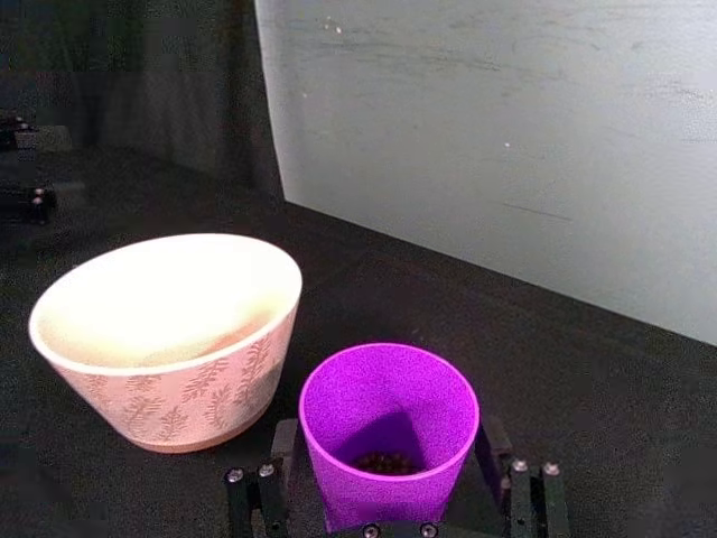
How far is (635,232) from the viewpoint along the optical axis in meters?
0.590

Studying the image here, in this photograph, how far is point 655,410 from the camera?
0.890 feet

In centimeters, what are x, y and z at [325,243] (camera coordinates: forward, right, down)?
(44.7, -3.3, -2.6)

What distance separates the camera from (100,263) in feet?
0.848

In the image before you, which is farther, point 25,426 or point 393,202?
point 393,202

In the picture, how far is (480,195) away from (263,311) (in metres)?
0.514

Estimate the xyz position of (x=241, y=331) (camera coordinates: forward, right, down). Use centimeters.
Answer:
(29.9, -7.9, 4.2)

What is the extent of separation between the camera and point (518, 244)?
0.701 metres

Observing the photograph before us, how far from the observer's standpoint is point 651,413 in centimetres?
27.0

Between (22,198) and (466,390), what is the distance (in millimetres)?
305

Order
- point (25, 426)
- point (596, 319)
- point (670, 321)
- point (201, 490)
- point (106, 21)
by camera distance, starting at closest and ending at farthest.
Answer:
1. point (201, 490)
2. point (25, 426)
3. point (596, 319)
4. point (670, 321)
5. point (106, 21)

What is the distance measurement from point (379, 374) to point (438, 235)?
625 millimetres

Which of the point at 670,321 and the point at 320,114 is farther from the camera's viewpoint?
the point at 320,114

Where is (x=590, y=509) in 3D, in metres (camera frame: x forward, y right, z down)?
(0.219, 0.117, 0.120)

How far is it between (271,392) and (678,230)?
56.5cm

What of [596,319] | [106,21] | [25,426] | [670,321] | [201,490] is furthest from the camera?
[106,21]

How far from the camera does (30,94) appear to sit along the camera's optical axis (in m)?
0.697

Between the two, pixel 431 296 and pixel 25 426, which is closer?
pixel 25 426

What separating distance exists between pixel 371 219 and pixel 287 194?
238mm

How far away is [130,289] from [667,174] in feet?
1.983

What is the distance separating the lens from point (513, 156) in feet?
2.132

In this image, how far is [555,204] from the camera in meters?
0.640

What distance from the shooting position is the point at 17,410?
26.4cm
